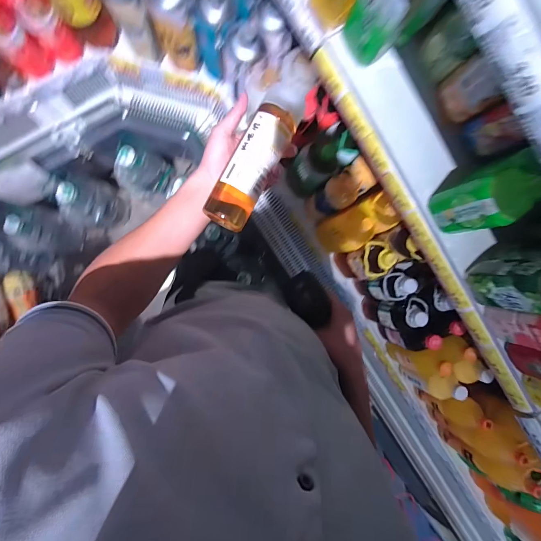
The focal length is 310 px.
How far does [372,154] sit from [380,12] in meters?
0.232

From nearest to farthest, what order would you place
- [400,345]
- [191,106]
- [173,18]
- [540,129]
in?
[540,129] < [173,18] < [400,345] < [191,106]

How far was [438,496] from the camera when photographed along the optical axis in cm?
128.6

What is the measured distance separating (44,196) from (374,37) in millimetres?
1105

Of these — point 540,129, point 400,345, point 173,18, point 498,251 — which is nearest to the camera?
point 540,129

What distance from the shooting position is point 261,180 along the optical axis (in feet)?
1.342

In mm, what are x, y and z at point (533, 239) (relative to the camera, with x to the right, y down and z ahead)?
(524, -61, 599)

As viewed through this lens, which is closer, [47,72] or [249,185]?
[249,185]

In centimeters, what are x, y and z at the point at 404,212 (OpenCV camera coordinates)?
(29.6, -12.7, 67.7)

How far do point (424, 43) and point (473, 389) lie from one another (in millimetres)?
1006

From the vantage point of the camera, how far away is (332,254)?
108.9 cm

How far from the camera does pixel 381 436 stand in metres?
1.300

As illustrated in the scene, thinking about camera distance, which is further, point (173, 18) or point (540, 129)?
point (173, 18)

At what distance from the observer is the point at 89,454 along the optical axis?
0.171 meters

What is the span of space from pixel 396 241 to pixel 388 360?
0.519 m

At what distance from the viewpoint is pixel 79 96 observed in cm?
107.4

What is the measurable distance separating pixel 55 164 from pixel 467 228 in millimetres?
1249

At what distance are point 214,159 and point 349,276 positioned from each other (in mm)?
781

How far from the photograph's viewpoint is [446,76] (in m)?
0.602

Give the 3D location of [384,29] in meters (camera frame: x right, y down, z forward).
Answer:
(0.193, -0.404, 0.525)

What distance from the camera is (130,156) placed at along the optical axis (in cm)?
107.0

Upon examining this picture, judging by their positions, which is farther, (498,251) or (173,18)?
(173,18)

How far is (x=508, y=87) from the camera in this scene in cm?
34.6
